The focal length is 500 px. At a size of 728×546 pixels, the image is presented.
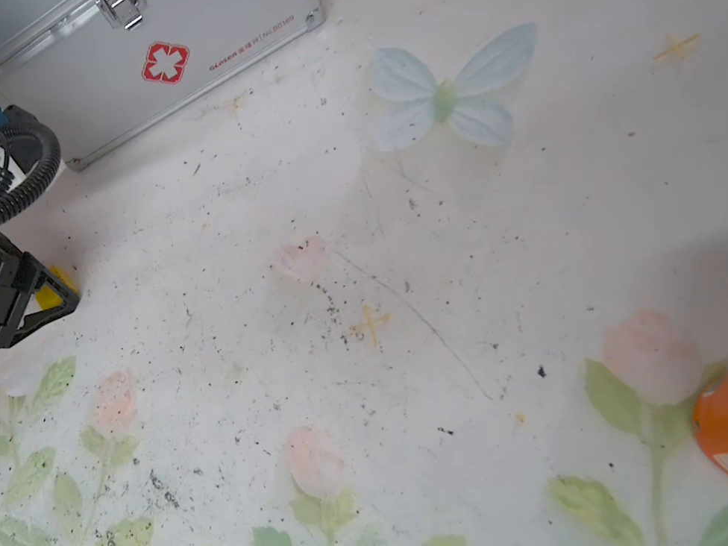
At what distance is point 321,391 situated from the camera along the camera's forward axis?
0.327 metres

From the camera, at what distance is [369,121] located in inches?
15.36

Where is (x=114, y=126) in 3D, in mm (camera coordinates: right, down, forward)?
(-215, -121, 405)

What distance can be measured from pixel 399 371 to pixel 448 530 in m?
0.087

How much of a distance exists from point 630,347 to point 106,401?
33.3 centimetres

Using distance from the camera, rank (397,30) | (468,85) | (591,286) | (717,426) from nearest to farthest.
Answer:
(717,426) → (591,286) → (468,85) → (397,30)

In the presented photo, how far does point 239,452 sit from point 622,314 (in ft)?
0.757

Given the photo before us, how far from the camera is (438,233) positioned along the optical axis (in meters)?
0.354

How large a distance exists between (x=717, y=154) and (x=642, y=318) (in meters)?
0.095

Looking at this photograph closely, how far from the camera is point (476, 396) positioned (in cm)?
31.6

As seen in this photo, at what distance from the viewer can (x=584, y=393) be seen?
0.311 m

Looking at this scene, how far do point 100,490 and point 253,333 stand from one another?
158 millimetres

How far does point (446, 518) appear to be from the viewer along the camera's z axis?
0.295m

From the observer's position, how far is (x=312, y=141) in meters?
0.392

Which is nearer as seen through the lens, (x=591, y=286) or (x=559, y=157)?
(x=591, y=286)

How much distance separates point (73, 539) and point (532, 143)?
40.1 cm

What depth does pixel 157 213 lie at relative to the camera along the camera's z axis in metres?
0.394

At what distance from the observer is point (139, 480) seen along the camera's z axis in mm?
319

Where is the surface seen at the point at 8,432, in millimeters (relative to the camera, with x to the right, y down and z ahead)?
(-291, 123, 345)

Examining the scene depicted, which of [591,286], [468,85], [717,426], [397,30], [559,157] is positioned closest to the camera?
[717,426]

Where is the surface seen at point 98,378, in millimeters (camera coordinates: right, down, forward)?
(-206, 77, 350)

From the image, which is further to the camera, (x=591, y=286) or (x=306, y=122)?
(x=306, y=122)
